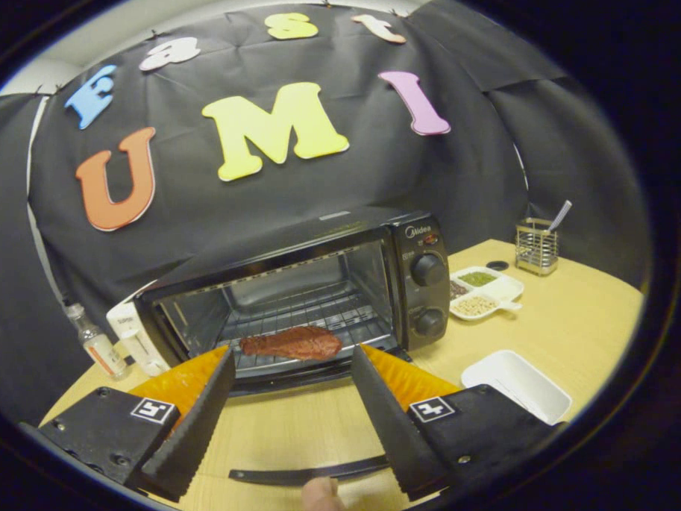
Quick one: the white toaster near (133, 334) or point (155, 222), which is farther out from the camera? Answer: My answer is point (155, 222).
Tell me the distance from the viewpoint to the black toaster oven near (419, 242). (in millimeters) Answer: Somewhere near 231 millimeters.
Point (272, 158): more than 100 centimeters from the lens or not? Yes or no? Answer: no
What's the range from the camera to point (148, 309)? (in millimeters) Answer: Around 188 millimeters.
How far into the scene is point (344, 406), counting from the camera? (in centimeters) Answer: 22.4 centimeters from the camera.
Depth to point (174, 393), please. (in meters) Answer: That's 0.069 meters.
